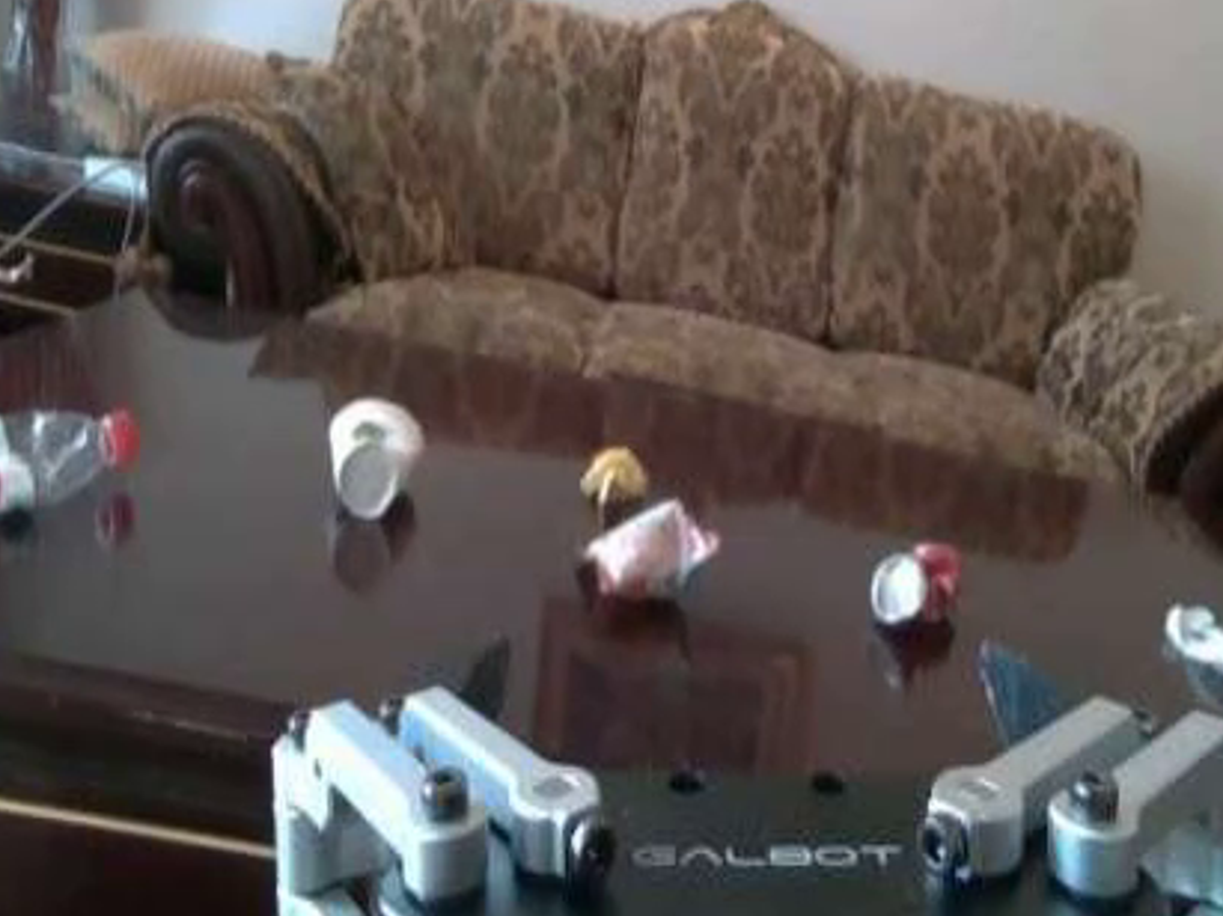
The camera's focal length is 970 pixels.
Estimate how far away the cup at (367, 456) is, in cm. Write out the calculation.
Physical size ≈ 7.8 cm
Edges: (328, 437), (408, 476)
Apparent size = √((408 − 328)² + (476 − 437)²) = 89 px
Depth = focal length × physical size / apparent size = 970 × 7.8 / 89 = 85.0 cm
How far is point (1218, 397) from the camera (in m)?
1.85
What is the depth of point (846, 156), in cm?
247.5
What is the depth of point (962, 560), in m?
1.11
